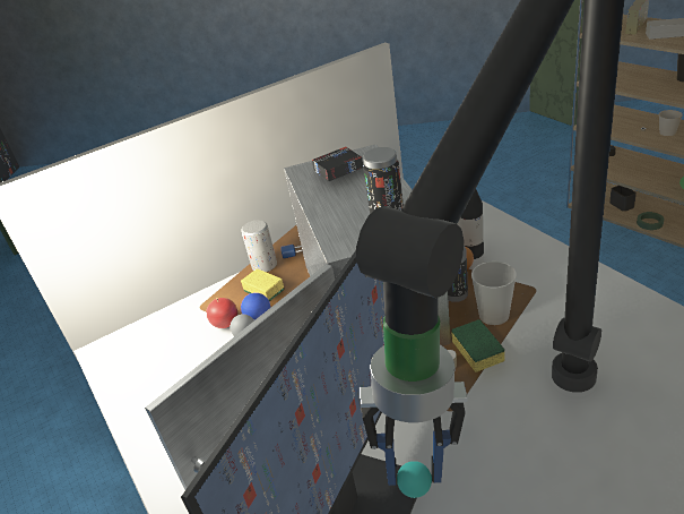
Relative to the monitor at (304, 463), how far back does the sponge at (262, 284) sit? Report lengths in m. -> 0.70 m
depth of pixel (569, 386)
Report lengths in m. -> 1.18 m
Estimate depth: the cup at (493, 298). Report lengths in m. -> 1.31 m
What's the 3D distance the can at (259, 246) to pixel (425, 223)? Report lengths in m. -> 1.11 m
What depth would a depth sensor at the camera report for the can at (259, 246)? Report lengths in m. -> 1.59 m
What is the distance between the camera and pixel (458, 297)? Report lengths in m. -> 1.44 m
